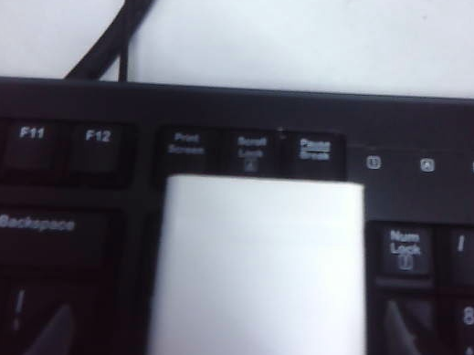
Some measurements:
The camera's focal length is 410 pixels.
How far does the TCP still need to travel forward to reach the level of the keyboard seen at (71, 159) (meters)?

0.034 m

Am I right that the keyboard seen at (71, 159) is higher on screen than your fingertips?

yes

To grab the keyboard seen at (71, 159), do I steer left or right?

left

